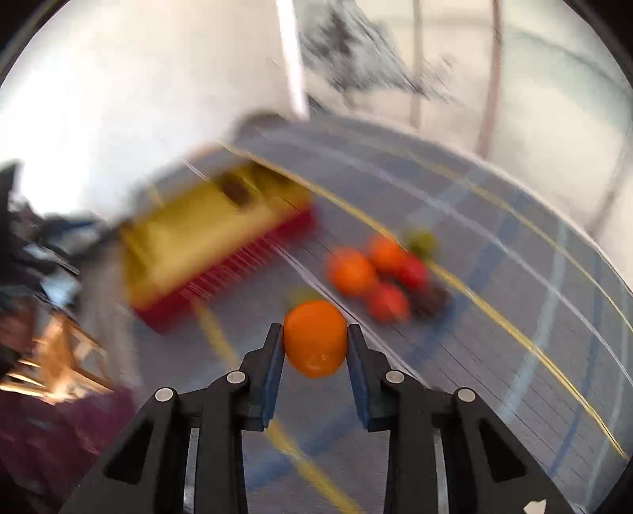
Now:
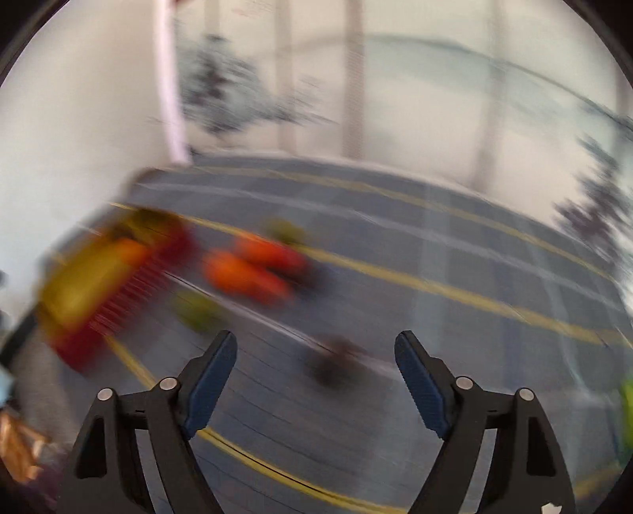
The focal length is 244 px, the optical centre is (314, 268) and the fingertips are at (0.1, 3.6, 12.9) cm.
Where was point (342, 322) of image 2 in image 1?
[452, 367]
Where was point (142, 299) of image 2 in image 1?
[244, 272]
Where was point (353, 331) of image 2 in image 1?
[462, 384]
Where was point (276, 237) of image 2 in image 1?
[409, 242]
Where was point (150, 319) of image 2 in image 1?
[249, 296]
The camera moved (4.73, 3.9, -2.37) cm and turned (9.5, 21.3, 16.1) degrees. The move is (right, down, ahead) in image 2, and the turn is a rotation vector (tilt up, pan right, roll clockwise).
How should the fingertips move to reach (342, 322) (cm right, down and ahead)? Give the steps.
Match in image 1: (452, 367)
Lens distortion: too large to triangulate
Depth by eye ≈ 21.6 cm
Right of the camera = (x - centre x) × depth / focal length = (342 - 314) × 21.6 / 244 = 2.5 cm
Down from the camera = (y - centre y) × depth / focal length = (322 - 268) × 21.6 / 244 = 4.8 cm
From the fingertips = (right, down, depth) - fingertips = (2.5, 4.8, 21.6) - (0.1, 3.6, 12.9) = (2.4, 1.2, 8.7) cm
If I closed now, would that point be between the fingertips? no
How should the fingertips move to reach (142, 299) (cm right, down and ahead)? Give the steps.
Match in image 1: (244, 272)
Lens distortion: too large to triangulate
Depth by eye ≈ 21.8 cm
Right of the camera ≈ -19.0 cm
Down from the camera ≈ 3.5 cm
From the fingertips = (right, down, depth) - fingertips = (-19.0, 3.5, 21.8) - (0.1, 3.6, 12.9) = (-19.1, -0.1, 8.9) cm
If I closed now, would that point be between the fingertips? no
